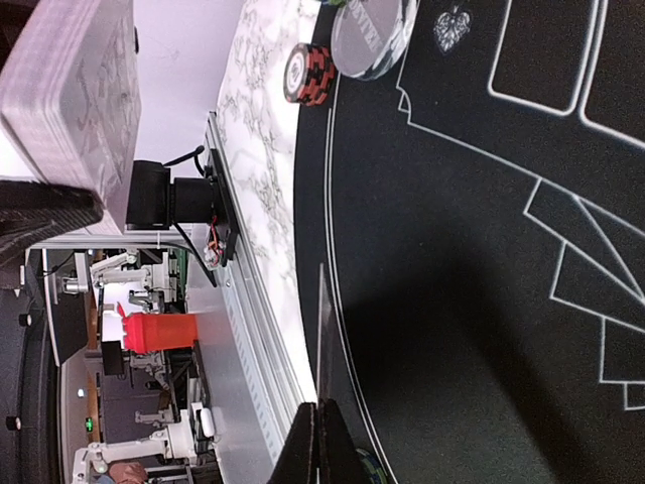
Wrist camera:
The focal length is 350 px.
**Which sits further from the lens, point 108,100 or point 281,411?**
point 281,411

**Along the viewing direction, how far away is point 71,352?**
approx. 80.0 cm

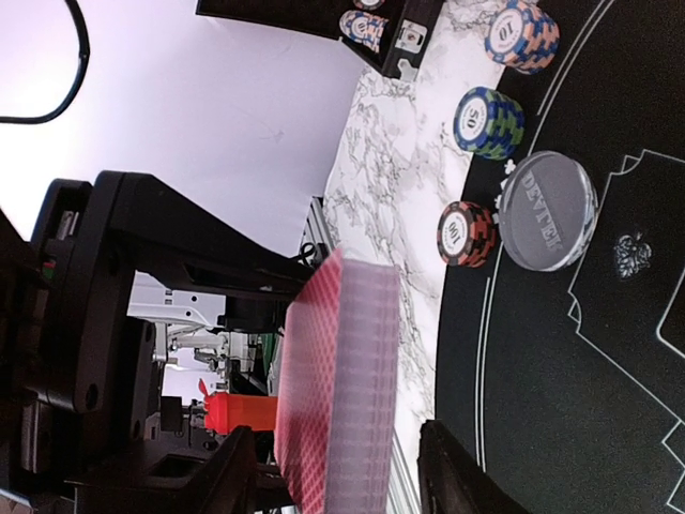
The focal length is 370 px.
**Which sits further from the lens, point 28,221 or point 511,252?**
point 28,221

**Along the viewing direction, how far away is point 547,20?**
approx. 14.8 cm

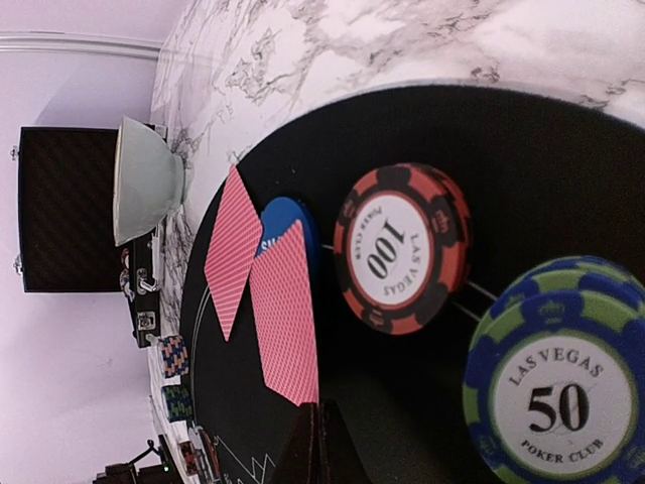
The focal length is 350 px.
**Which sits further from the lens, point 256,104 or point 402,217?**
point 256,104

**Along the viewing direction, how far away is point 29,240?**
approx. 48.0 cm

